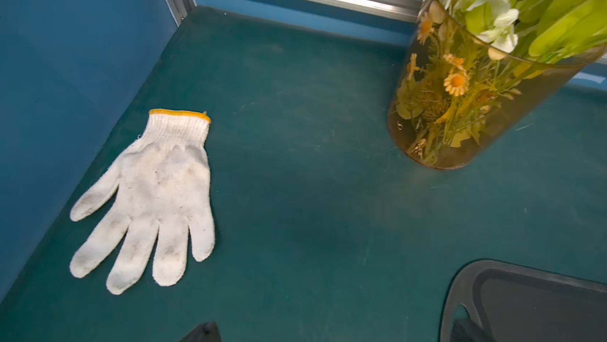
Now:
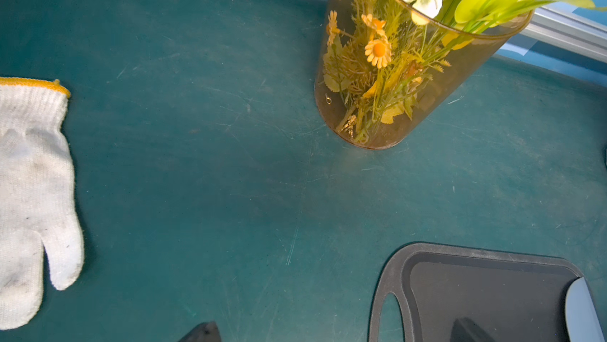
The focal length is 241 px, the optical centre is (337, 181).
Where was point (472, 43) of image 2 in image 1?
[544, 73]
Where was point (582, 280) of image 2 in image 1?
out of view
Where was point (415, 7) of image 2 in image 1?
[493, 45]
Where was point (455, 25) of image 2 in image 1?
[528, 57]
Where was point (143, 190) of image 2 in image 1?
[255, 193]
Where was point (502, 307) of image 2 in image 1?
[589, 340]
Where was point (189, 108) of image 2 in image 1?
[288, 132]
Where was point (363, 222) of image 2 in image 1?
[432, 235]
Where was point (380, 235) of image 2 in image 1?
[449, 249]
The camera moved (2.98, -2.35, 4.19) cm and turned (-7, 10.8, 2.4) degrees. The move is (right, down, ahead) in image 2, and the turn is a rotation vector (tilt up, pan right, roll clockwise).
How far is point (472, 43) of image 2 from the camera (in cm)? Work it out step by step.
In image 1: (544, 73)
Lens distortion: small, but non-square pixels can throw off triangulation
Estimated depth ≈ 16.6 cm
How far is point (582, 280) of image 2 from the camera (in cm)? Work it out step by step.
In image 1: out of view, so can't triangulate
Estimated depth ≈ 31.9 cm
